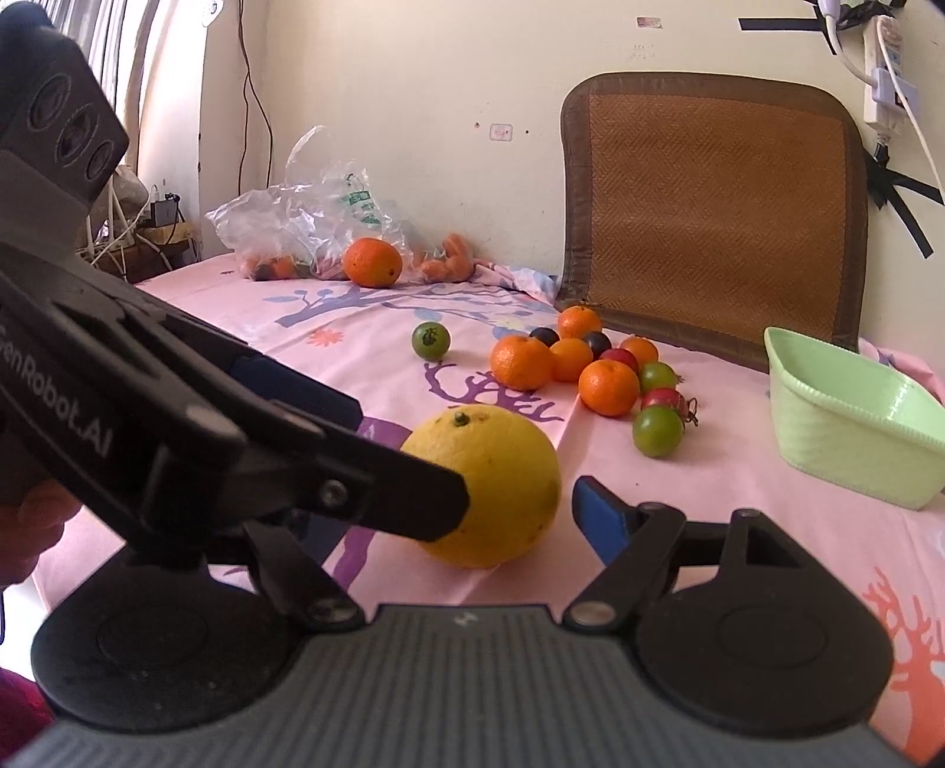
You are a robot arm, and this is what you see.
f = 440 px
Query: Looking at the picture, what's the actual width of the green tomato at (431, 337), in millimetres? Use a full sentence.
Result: Side to side, the width of the green tomato at (431, 337) is about 28 millimetres.
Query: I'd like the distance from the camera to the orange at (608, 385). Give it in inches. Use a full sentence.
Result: From where the picture was taken, the orange at (608, 385) is about 9.9 inches away.
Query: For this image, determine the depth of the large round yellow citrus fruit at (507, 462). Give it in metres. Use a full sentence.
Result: From where the picture was taken, the large round yellow citrus fruit at (507, 462) is about 0.137 metres away.
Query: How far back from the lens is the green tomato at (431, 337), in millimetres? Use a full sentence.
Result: Seen from the camera, the green tomato at (431, 337) lies at a depth of 311 millimetres.
